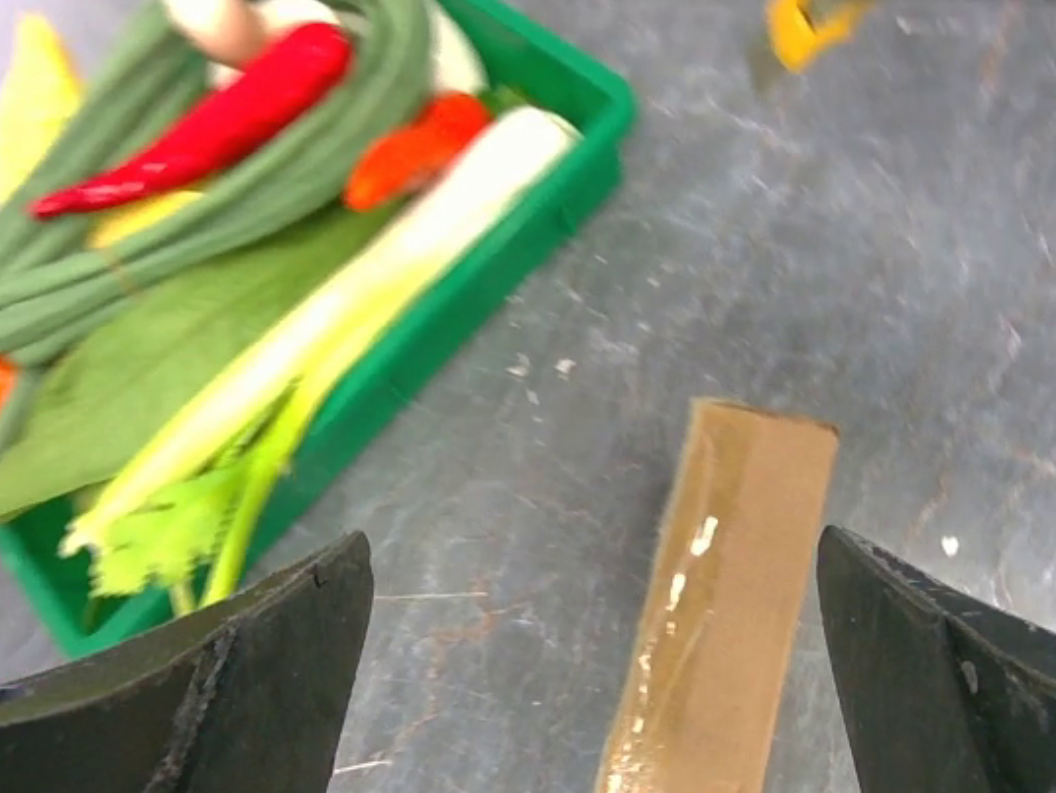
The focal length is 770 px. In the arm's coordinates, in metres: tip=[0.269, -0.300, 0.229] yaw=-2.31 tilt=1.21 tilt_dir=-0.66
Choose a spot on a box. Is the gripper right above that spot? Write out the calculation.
Box: at (563, 79)
Where the gripper would land: (669, 627)
Offset right in the picture: about -0.049 m
Offset up in the picture: about 0.279 m
Picture right, in the arm's axes = (cos(yaw), sin(yaw)) = (cos(-2.31), sin(-2.31)) = (-0.674, -0.739)
Picture up, in the arm's axes = (-sin(yaw), cos(yaw)) = (0.739, -0.674)
Move = offset right * picture right + offset up * picture up = -0.049 * (-0.674, -0.739) + 0.279 * (0.739, -0.674) = (0.239, -0.152) m
Target = tip + move = (0.269, -0.300) + (0.239, -0.152) = (0.508, -0.452) m
Length of the move = sqrt(0.239^2 + (-0.152)^2) = 0.283 m
Lined up (within 0.02 m)? 0.283 >= 0.02, so no
